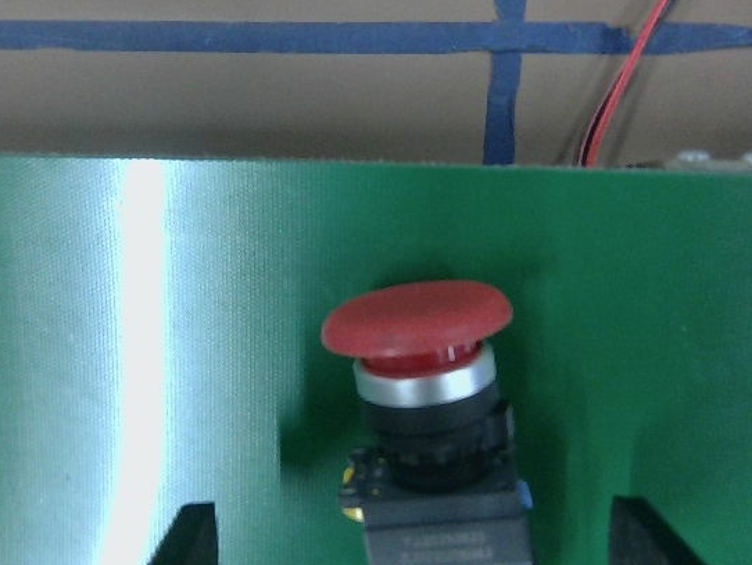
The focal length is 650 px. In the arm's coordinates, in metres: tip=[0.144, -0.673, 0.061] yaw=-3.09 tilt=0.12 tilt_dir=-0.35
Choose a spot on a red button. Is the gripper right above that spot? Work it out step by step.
Red button: pixel (422, 329)
Where the gripper would land: (409, 514)
Offset right in the image ≈ 0.005 m
Offset up in the image ≈ 0.049 m
Image right, in the arm's axes = (cos(yaw), sin(yaw)) = (cos(-3.09), sin(-3.09)) = (-0.999, -0.052)
Image up, in the arm's axes = (-sin(yaw), cos(yaw)) = (0.052, -0.999)
Move = offset right × image right + offset up × image up = 0.005 × (-0.999, -0.052) + 0.049 × (0.052, -0.999) = (-0.002, -0.049) m
New position = tip + move = (0.144, -0.673) + (-0.002, -0.049) = (0.142, -0.722) m
Distance to move = √((-0.002)² + (-0.049)²) = 0.049 m
Lined up (within 0.02 m)? 0.049 ≥ 0.02, so no
